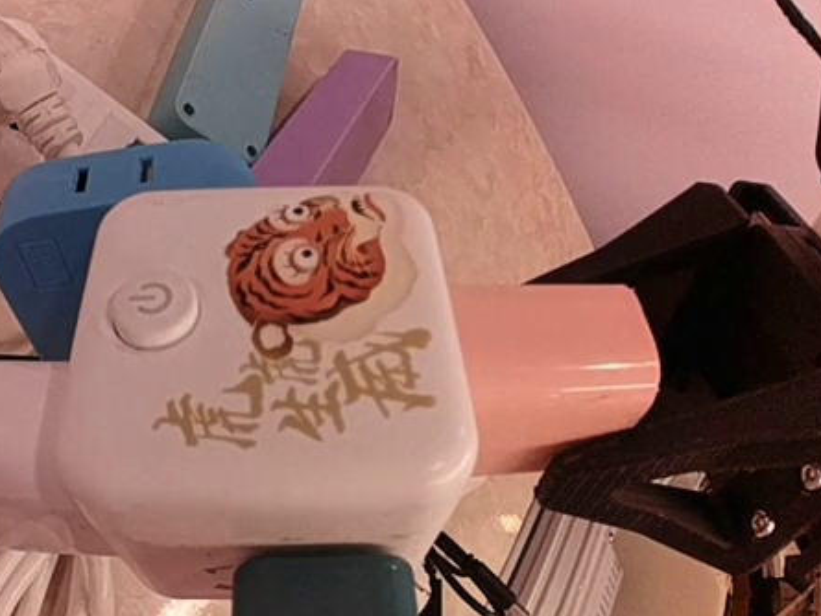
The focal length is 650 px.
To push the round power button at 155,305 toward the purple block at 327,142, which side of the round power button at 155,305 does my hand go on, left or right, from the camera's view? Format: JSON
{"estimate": "left"}
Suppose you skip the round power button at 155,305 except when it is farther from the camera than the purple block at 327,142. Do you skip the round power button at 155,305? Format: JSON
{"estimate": "yes"}
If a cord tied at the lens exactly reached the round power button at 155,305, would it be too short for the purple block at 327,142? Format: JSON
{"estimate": "yes"}
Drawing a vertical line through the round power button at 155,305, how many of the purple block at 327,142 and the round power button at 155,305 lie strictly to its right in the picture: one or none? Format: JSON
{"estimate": "one"}
